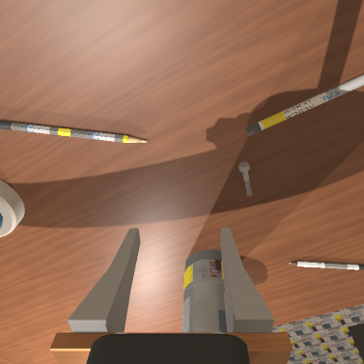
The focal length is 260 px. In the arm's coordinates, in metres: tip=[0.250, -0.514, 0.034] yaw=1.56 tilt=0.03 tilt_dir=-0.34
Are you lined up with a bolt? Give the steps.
Bolt: pixel (244, 168)
Where the gripper would land: (187, 133)
Gap right in the image: about 0.058 m
Gap up in the image: about -0.034 m
Image right, in the arm's axes = (cos(yaw), sin(yaw)) = (cos(1.56), sin(1.56)) = (0.011, 1.000)
Image up, in the arm's axes = (-sin(yaw), cos(yaw)) = (-1.000, 0.011)
Move = gap right * image right + gap up * image up = 0.058 * (0.011, 1.000) + (-0.034) * (-1.000, 0.011) = (0.035, 0.058) m
Target = tip + move = (0.250, -0.514) + (0.035, 0.058) = (0.285, -0.456) m
Distance to move = sqrt(0.035^2 + 0.058^2) = 0.068 m
Lined up (within 0.02 m)? 0.068 >= 0.02, so no
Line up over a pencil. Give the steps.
Pencil: pixel (66, 132)
Where the gripper would land: (187, 133)
Gap right in the image: about -0.118 m
Gap up in the image: about 0.007 m
Image right, in the arm's axes = (cos(yaw), sin(yaw)) = (cos(1.56), sin(1.56)) = (0.011, 1.000)
Image up, in the arm's axes = (-sin(yaw), cos(yaw)) = (-1.000, 0.011)
Move = gap right * image right + gap up * image up = -0.118 * (0.011, 1.000) + 0.007 * (-1.000, 0.011) = (-0.008, -0.118) m
Target = tip + move = (0.250, -0.514) + (-0.008, -0.118) = (0.242, -0.632) m
Distance to move = sqrt((-0.008)^2 + (-0.118)^2) = 0.118 m
Lined up already (within 0.02 m)? 0.118 >= 0.02, so no
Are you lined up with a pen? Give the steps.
Pen: pixel (318, 99)
Where the gripper would land: (187, 133)
Gap right in the image: about 0.118 m
Gap up in the image: about 0.037 m
Image right, in the arm's axes = (cos(yaw), sin(yaw)) = (cos(1.56), sin(1.56)) = (0.011, 1.000)
Image up, in the arm's axes = (-sin(yaw), cos(yaw)) = (-1.000, 0.011)
Move = gap right * image right + gap up * image up = 0.118 * (0.011, 1.000) + 0.037 * (-1.000, 0.011) = (-0.036, 0.118) m
Target = tip + move = (0.250, -0.514) + (-0.036, 0.118) = (0.214, -0.396) m
Distance to move = sqrt((-0.036)^2 + 0.118^2) = 0.123 m
Lined up (within 0.02 m)? 0.123 >= 0.02, so no
